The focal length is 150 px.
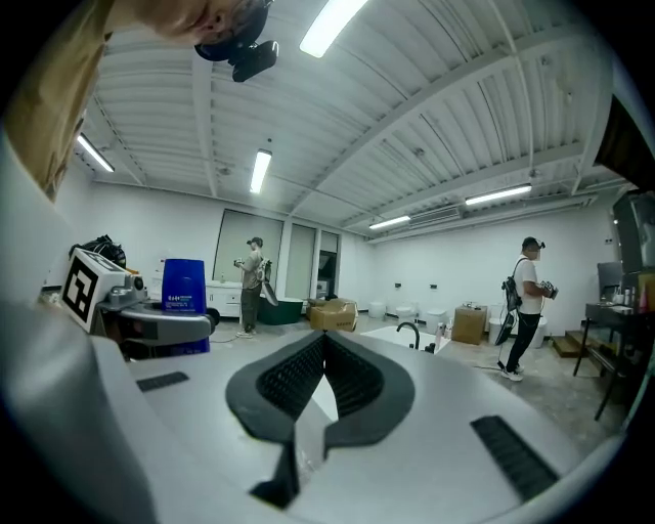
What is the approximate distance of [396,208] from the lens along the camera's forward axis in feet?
10.296

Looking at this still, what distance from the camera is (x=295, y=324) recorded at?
3384 millimetres

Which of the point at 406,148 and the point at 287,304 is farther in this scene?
the point at 287,304

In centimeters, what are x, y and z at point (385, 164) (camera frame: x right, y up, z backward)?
(93.4, 147.8, -213.3)

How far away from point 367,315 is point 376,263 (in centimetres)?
190.0

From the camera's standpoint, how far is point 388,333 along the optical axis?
67.39 inches

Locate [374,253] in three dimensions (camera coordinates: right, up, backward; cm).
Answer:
(181.9, 17.1, -570.4)

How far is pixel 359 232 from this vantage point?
203.52 inches

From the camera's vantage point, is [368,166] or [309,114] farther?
[368,166]

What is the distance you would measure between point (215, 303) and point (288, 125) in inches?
130.17

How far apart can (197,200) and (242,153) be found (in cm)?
221.4

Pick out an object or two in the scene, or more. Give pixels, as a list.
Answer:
- blue bottle [183,291]

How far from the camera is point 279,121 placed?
58.21 inches

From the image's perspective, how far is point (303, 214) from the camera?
421.0 centimetres

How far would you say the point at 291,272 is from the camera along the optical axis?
4269mm

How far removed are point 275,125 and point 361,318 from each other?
4.817 m

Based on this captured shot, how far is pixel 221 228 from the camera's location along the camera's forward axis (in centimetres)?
340.2

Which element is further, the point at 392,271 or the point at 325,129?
the point at 392,271
